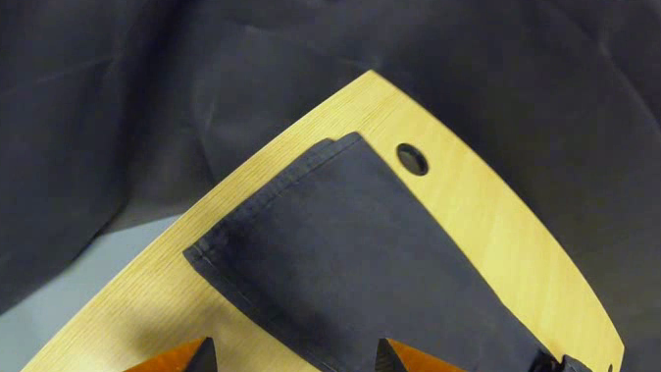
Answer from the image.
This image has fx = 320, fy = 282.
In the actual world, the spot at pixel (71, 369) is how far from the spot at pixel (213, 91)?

27.7 in

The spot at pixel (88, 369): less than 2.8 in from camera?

nope

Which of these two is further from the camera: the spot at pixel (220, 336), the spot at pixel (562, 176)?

the spot at pixel (562, 176)

